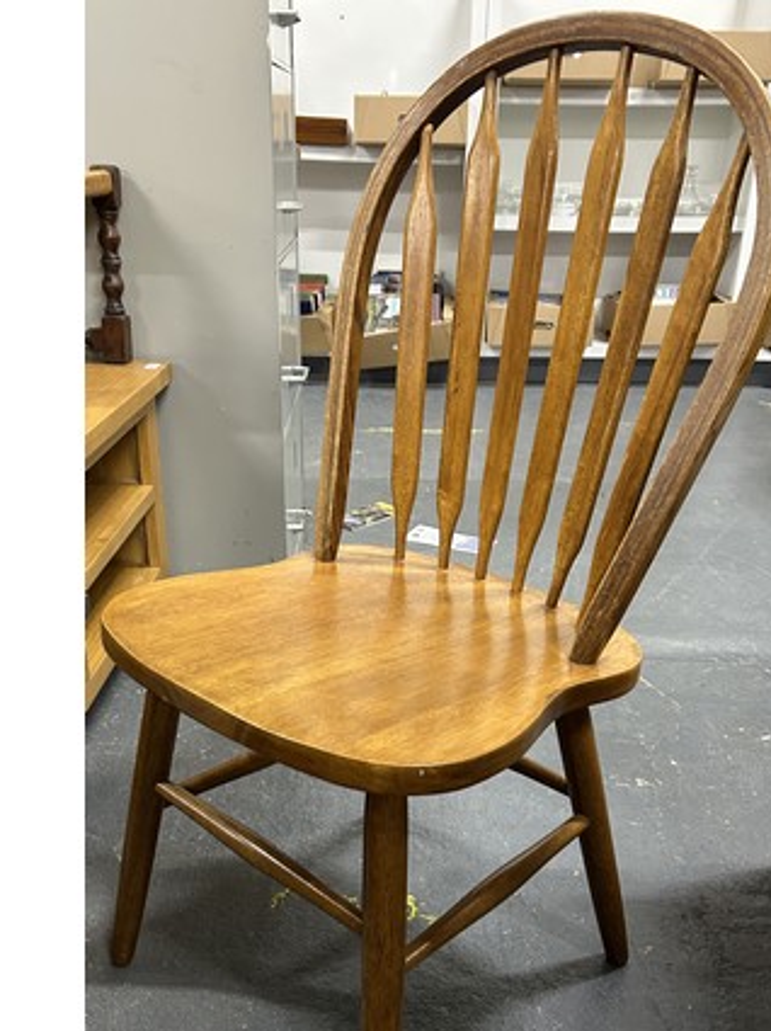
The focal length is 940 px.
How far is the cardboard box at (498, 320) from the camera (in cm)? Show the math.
Edge pixels: (484, 325), (557, 325)
True span ≈ 28.1 cm
Span in pixels = 557 - 484 = 73 px
Depth = focal length · true span / span in pixels = 940 · 28.1 / 73 = 361.8 cm
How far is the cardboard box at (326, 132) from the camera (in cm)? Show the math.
Edge pixels: (295, 131), (350, 133)
True span ≈ 21.6 cm
Span in pixels = √((350 - 295)² + (133 - 131)²) = 55 px
Depth = focal length · true span / span in pixels = 940 · 21.6 / 55 = 369.2 cm
